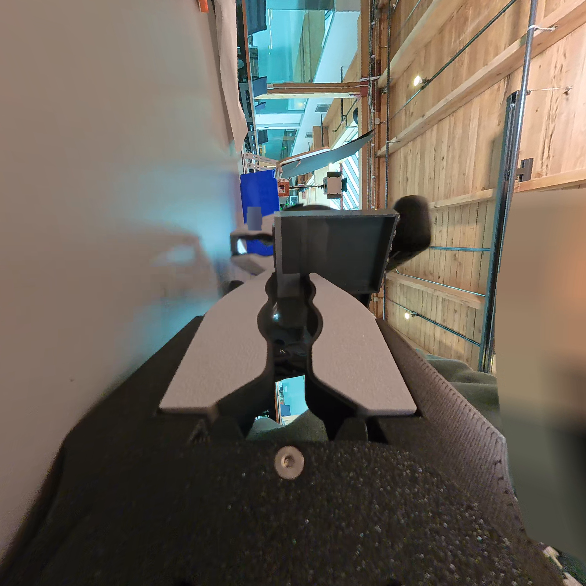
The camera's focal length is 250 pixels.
<question>Check whether the distance from the camera to the spot at (327, 334) exceeds 18 centimeters.
1. Yes
2. No</question>
<answer>2.</answer>
<question>need distance the spot at (576, 113) to the spot at (166, 265)
1. 1064 centimeters
2. 606 centimeters
3. 196 centimeters
4. 345 centimeters</question>
<answer>4.</answer>
<question>Give an estimate of the distance between the spot at (325, 16) and the spot at (224, 273).
1. 1051 centimeters
2. 1572 centimeters
3. 702 centimeters
4. 2352 centimeters</question>
<answer>3.</answer>
